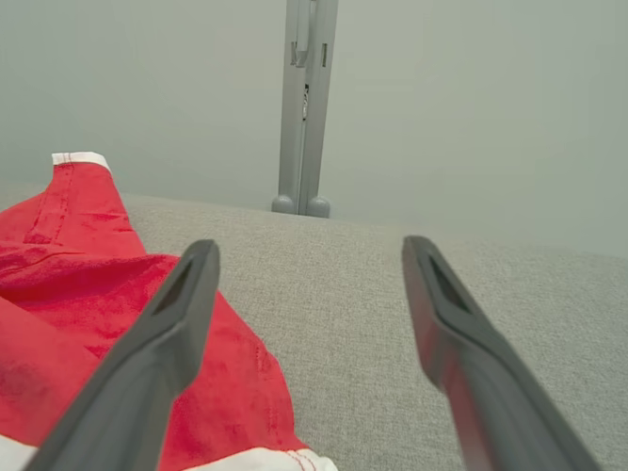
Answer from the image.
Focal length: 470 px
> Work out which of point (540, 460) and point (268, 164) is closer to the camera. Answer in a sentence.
The closer one is point (540, 460).
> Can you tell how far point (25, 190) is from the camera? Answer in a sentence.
I'd estimate 47.1 cm.
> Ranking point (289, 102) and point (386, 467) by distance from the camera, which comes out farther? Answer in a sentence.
The more distant is point (289, 102).
